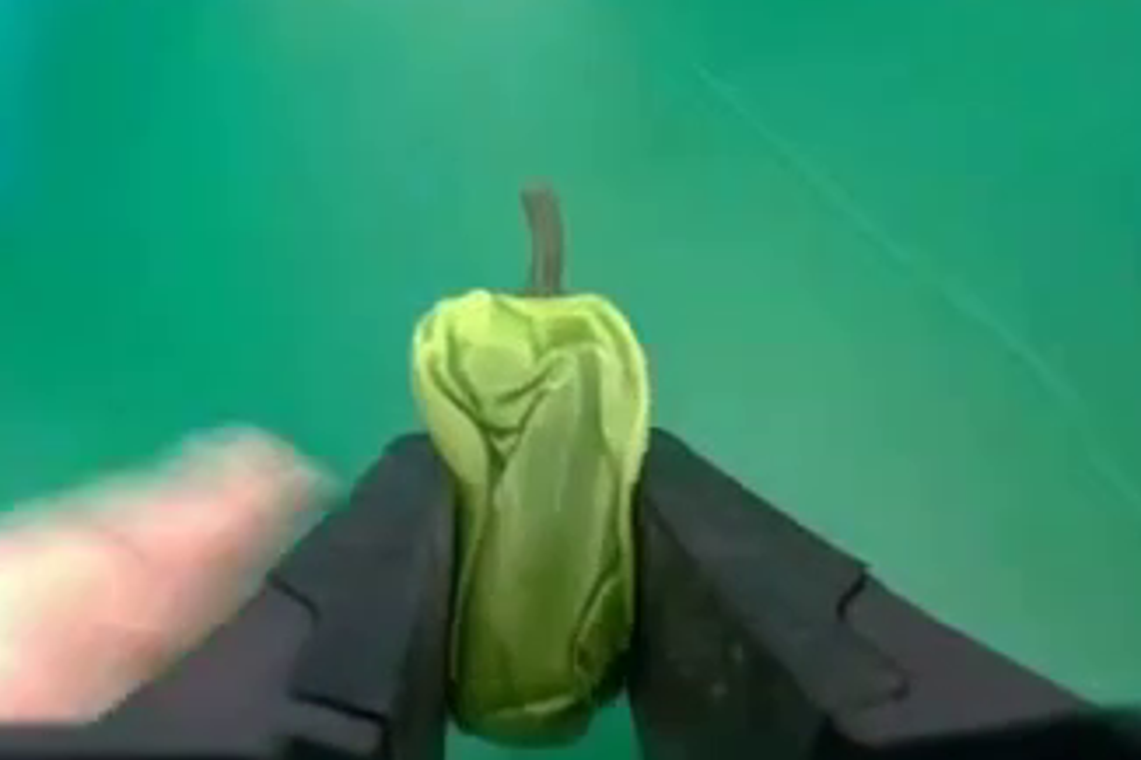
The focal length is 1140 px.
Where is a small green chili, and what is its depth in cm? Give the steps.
Position in the image: (537, 495)
Opposite edges: (521, 294), (575, 732)
Size in pixels = sqrt((575 - 521)**2 + (732 - 294)**2) = 441 px
Real size ~ 3.6 cm
Depth = focal length * real size / size in pixels = 1140 * 3.6 / 441 = 9.3 cm
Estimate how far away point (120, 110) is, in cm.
20.7
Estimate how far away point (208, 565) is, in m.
0.13
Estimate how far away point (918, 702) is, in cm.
5.8
